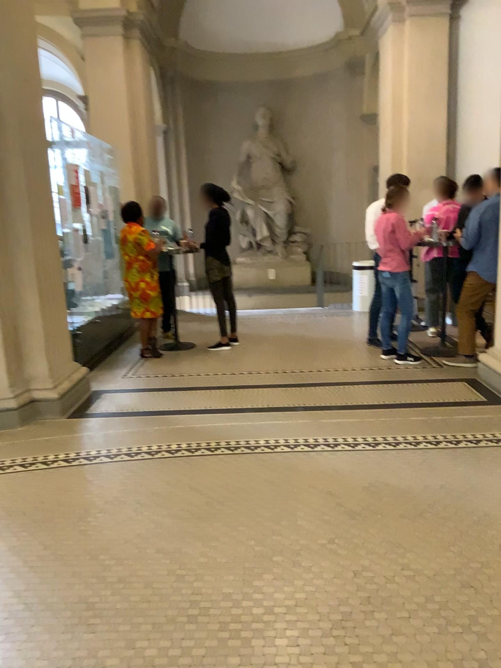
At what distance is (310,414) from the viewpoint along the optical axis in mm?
3984

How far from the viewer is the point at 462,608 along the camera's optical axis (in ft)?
6.53

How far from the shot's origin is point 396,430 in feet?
11.9

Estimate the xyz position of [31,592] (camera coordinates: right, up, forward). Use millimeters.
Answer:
(-860, -1016, 2168)

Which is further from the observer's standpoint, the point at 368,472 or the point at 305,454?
the point at 305,454

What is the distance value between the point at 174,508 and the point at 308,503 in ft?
2.17

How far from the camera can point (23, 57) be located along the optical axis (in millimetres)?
3814

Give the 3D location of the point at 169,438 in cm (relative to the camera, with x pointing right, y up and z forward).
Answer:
(-54, -70, 366)

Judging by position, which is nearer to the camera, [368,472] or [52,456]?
[368,472]

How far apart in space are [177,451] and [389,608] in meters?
1.76

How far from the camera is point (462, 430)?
3537mm

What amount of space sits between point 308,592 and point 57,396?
2751 millimetres

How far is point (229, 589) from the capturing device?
214 centimetres

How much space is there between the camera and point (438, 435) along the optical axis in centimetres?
349

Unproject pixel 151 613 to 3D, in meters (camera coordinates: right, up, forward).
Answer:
(-0.37, -1.03, 2.03)

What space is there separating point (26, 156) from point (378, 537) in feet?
11.1

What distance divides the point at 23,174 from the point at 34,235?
42 cm

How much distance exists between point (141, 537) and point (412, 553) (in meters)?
1.19

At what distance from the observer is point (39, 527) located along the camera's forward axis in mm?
2641

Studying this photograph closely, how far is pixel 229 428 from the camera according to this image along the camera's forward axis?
3.81m
